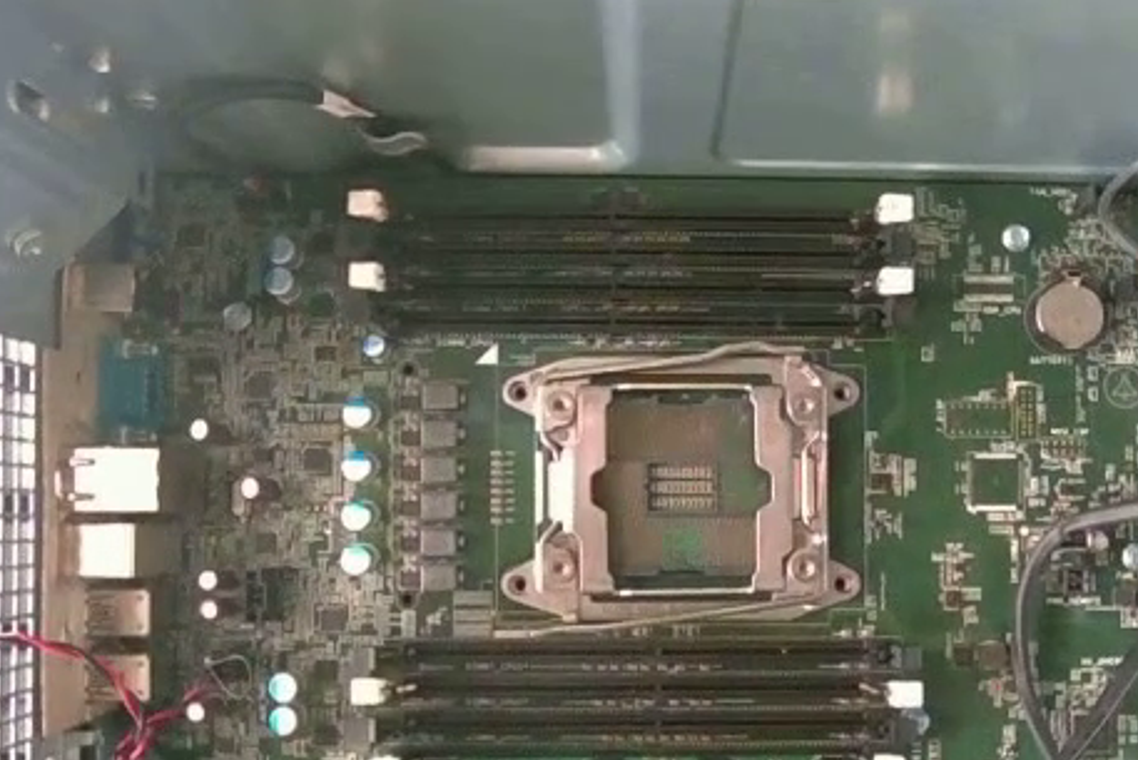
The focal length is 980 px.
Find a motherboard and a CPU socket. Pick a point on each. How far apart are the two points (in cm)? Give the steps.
Motherboard: pixel (613, 509), depth ≈ 28.3 cm
CPU socket: pixel (678, 459), depth ≈ 28.4 cm
Difference across the image ≈ 2.3 cm
Depth difference = 28.4 - 28.3 = 0.1 cm
Distance = sqrt(difference across the image^2 + depth difference^2) = sqrt(2.3^2 + 0.1^2) = 2.3 cm
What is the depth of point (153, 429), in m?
0.279
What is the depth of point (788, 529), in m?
0.281
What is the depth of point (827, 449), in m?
0.288
